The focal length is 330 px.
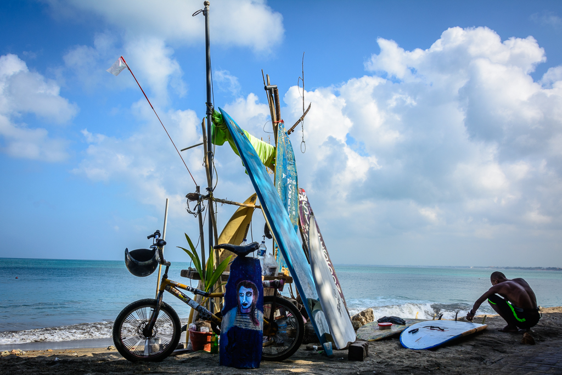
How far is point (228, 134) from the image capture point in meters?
5.70

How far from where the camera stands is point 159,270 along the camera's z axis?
16.4 ft

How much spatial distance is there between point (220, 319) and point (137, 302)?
34.4 inches

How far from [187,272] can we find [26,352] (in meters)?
2.97

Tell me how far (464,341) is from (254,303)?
3.58 m

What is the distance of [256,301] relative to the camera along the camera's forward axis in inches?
133

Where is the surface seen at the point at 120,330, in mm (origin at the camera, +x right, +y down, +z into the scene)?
(-1606, 1428, 3336)

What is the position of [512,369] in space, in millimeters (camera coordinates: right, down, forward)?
(2405, 1895, 3467)

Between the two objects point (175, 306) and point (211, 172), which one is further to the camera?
point (175, 306)

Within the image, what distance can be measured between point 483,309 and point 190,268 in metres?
13.7

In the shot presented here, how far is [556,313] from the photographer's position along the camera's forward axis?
8.19 metres

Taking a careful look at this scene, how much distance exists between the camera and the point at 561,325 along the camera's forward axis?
6309 millimetres

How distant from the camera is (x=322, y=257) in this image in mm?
5180

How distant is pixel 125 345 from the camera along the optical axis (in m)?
3.36

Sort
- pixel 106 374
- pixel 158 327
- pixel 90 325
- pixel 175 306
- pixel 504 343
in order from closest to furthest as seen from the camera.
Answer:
1. pixel 106 374
2. pixel 158 327
3. pixel 504 343
4. pixel 90 325
5. pixel 175 306

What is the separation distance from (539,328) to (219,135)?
6.51 meters

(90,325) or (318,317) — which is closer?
(318,317)

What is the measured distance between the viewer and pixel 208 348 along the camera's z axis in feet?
13.5

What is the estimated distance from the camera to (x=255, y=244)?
358 cm

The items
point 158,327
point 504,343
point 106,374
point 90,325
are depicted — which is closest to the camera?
point 106,374

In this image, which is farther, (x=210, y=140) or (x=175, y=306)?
(x=175, y=306)

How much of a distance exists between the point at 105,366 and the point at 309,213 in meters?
4.40

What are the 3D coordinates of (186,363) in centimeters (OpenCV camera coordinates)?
(-97, 182, 345)
